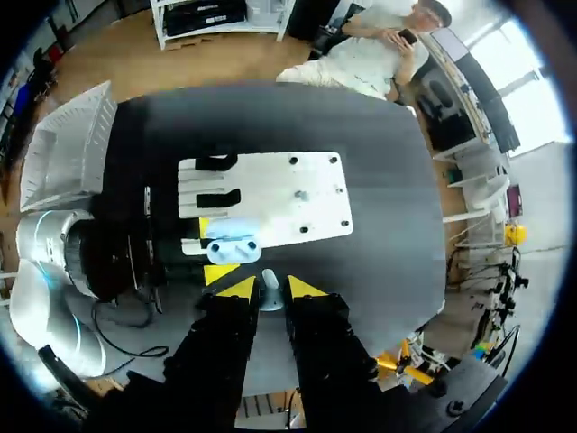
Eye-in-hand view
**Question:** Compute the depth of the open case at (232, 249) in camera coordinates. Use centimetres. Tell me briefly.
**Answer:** 16.6 cm from the camera.

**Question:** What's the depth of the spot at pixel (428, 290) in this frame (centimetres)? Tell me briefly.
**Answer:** Approximately 37.7 cm.

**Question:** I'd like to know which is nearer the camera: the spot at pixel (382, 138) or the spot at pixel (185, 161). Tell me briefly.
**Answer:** The spot at pixel (185, 161) sits closer.

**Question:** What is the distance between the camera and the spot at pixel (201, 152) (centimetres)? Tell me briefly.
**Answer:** That's 30.6 cm.

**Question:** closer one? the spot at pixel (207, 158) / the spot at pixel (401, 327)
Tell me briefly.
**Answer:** The spot at pixel (207, 158), it seems.

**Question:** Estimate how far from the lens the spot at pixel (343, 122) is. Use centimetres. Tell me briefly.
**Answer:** The camera is 37.8 cm from the spot at pixel (343, 122).

